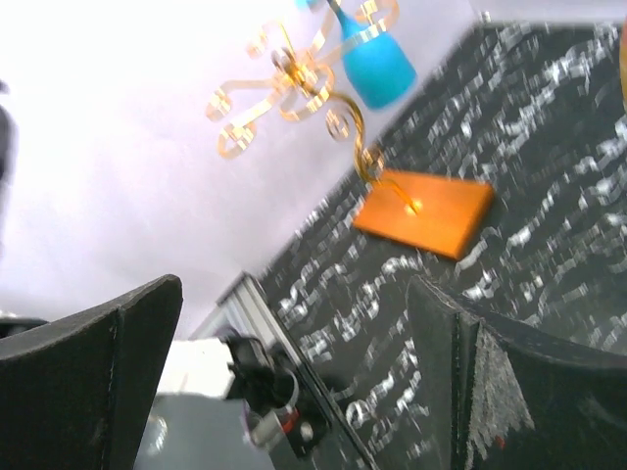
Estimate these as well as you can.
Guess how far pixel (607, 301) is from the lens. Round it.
around 41 centimeters
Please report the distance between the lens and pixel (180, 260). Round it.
around 76 centimeters
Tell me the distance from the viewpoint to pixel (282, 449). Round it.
around 57 centimeters
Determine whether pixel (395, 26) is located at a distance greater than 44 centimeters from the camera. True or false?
true
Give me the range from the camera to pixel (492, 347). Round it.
around 8 centimeters
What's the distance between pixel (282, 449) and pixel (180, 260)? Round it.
around 40 centimeters
